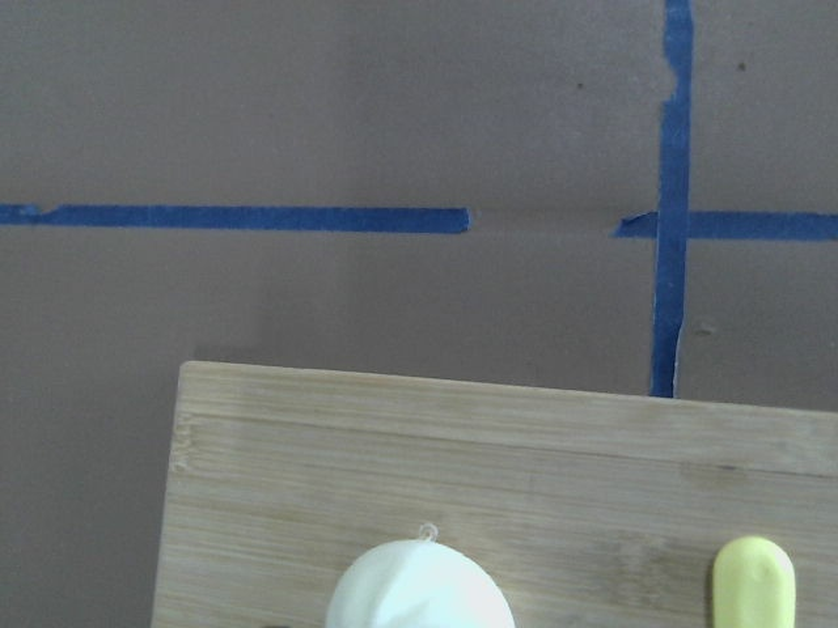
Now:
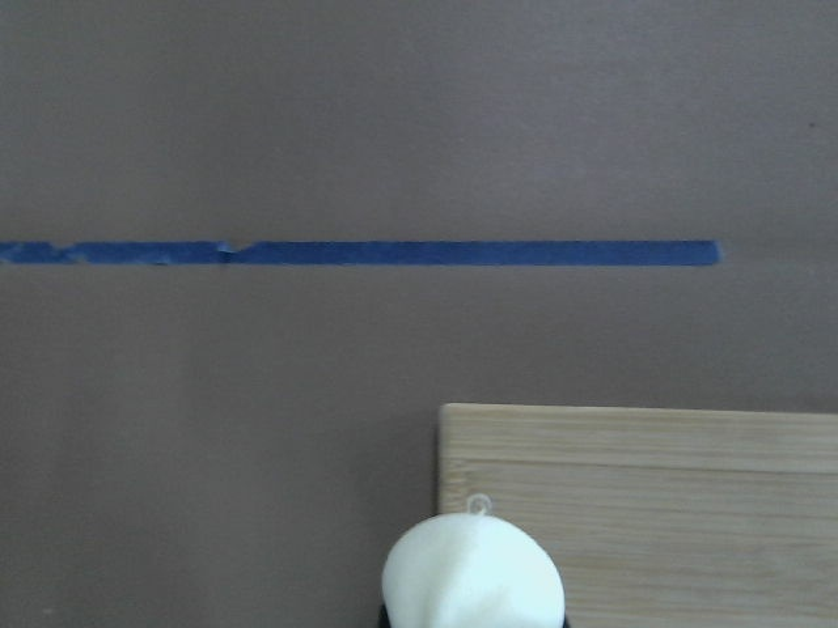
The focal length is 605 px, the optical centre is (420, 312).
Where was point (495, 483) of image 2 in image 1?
[215, 436]
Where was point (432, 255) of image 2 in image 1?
[206, 219]
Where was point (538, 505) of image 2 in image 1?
[249, 459]
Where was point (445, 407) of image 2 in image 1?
[184, 365]
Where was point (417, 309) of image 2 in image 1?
[187, 270]
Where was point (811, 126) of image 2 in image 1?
[575, 90]
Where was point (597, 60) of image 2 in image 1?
[373, 25]
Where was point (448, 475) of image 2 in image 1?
[177, 427]
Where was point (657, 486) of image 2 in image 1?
[356, 448]
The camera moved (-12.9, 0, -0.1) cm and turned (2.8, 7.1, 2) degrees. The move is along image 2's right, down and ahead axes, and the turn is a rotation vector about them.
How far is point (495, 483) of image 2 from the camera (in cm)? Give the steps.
In image 1: (215, 436)
Lens distortion: small
Without the rotation = (215, 436) rotated by (-2.8, -7.1, -2) degrees = (130, 483)
Disparity in x = 130 − 495 = -365 px
Pixels from centre = 130 − 420 = -290 px
Depth = (focal length × move right − pixels from centre × move ahead) / disparity = (605 × (-12.9) − (-290) × (-0.1)) / (-365) = (-7804.5 − 29) / (-365) = -7833.5 / (-365) = 21.5 cm
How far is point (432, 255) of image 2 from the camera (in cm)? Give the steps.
In image 1: (206, 219)
Lens distortion: small
Without the rotation = (206, 219) rotated by (-2.8, -7.1, -2) degrees = (116, 254)
Disparity in x = 116 − 432 = -316 px
Pixels from centre = 116 − 420 = -304 px
Depth = (focal length × move right − pixels from centre × move ahead) / disparity = (605 × (-12.9) − (-304) × (-0.1)) / (-316) = (-7804.5 − 30.4) / (-316) = -7834.9 / (-316) = 24.8 cm
